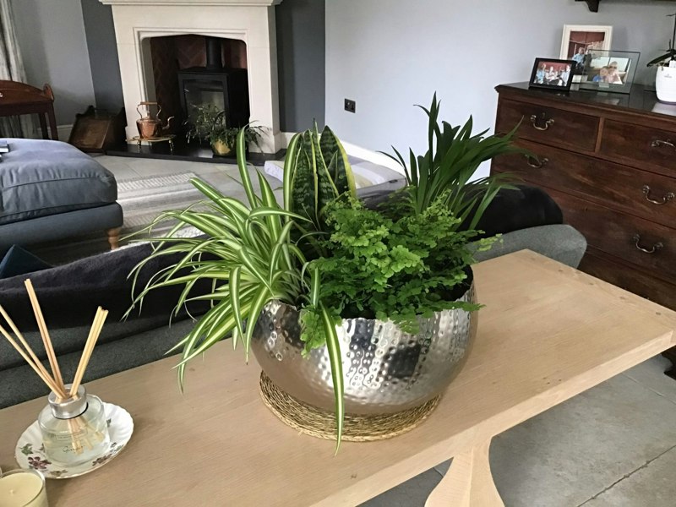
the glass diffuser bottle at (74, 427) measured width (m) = 0.082
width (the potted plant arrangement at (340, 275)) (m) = 0.465
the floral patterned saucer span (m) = 0.157
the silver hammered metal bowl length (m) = 0.267
